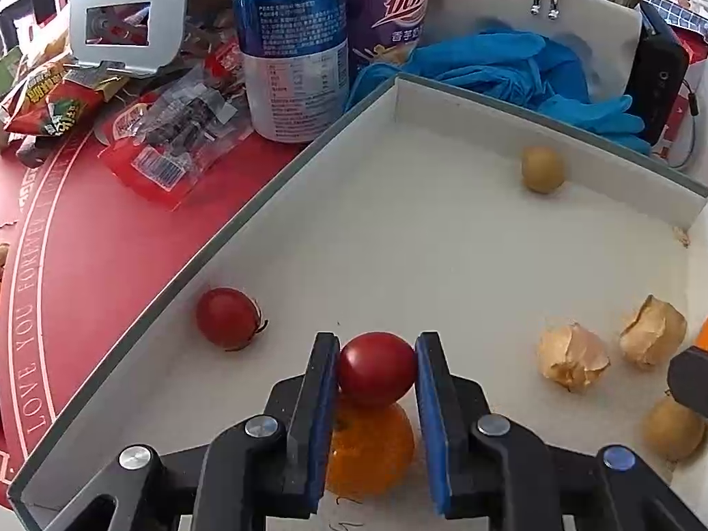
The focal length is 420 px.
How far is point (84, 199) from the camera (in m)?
0.222
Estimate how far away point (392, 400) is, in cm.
11.0
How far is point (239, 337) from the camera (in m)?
0.150
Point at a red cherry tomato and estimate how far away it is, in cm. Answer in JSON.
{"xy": [377, 366], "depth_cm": 10.6}
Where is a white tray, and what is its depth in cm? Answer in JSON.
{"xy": [700, 199], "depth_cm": 18.7}
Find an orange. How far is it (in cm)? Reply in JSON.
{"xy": [369, 448], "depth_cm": 10.7}
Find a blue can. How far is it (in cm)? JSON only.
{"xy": [293, 45], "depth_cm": 20.1}
